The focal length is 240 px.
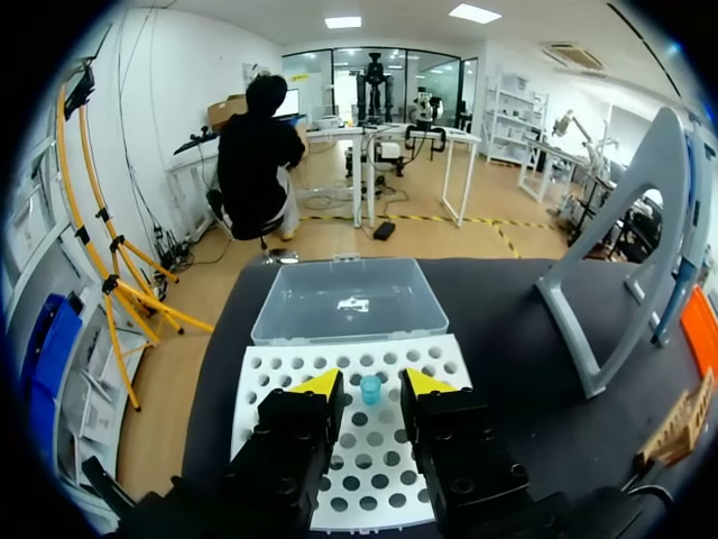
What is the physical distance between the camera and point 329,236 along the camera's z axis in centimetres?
171.3

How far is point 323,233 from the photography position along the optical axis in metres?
1.743

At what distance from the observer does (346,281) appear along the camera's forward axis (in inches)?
8.97

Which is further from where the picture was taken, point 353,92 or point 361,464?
point 353,92

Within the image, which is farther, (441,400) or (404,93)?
(404,93)

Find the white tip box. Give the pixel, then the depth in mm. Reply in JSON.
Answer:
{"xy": [338, 465], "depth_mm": 88}

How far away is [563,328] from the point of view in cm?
20.2

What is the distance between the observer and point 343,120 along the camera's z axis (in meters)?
1.323

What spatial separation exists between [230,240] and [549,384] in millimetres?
2103

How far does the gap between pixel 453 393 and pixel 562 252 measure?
2316 millimetres

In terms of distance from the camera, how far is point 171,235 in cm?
152.7

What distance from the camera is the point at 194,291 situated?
1.305m

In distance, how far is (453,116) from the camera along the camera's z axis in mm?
4262

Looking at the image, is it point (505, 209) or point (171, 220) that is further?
point (505, 209)

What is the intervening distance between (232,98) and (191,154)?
1.674 metres

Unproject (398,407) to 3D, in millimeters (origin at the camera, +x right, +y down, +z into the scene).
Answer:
(14, 64, 109)

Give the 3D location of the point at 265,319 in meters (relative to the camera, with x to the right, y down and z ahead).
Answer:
(-0.079, 0.029, 0.165)

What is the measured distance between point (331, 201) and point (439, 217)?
3.271 ft
